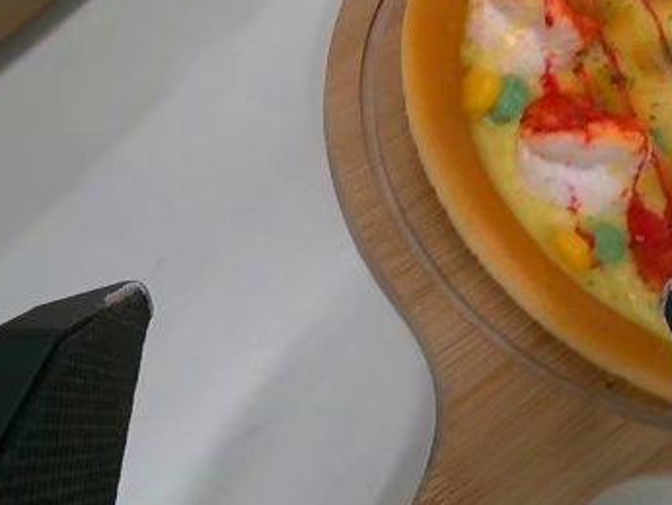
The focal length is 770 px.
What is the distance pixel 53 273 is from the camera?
192 millimetres

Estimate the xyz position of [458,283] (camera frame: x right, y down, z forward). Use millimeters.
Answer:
(29, 7, 182)

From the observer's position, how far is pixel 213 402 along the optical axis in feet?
0.60

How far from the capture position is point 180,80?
21.2cm

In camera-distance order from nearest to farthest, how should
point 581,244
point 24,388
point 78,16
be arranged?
point 24,388, point 581,244, point 78,16

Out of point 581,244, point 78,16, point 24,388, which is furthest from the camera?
point 78,16

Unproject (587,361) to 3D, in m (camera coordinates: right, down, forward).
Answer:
(0.058, 0.025, 0.176)

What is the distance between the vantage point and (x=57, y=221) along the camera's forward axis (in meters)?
0.20

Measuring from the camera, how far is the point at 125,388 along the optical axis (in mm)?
94

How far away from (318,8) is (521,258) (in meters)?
0.10

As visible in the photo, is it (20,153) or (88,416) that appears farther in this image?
(20,153)

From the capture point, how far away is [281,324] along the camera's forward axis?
19.0cm

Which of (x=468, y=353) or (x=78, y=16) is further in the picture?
(x=78, y=16)

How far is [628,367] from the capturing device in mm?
157

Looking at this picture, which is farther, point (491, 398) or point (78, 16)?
point (78, 16)

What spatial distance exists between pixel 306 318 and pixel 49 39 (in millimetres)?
108

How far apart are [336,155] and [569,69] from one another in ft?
0.20

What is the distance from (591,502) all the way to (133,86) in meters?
0.16

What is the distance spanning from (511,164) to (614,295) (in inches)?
1.48

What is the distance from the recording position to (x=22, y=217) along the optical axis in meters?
0.20

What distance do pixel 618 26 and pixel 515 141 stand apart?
0.05 metres

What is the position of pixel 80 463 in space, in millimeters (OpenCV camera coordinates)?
(-26, 21, 78)

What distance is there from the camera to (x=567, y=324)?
0.523 ft
